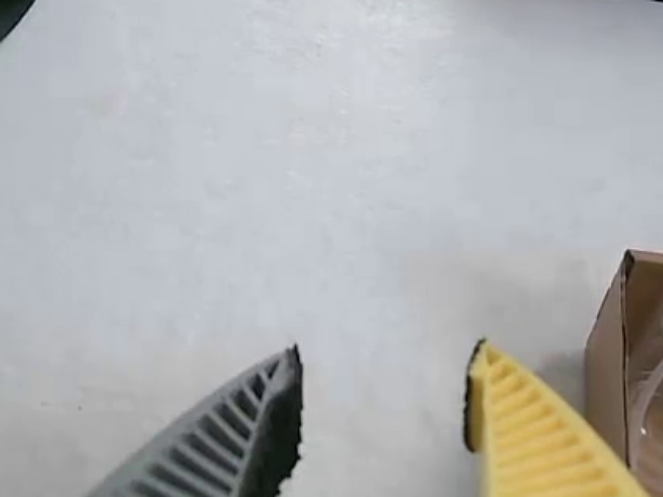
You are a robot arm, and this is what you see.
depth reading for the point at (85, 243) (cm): 31.0
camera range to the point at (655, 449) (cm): 22.5
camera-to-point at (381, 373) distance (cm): 26.6
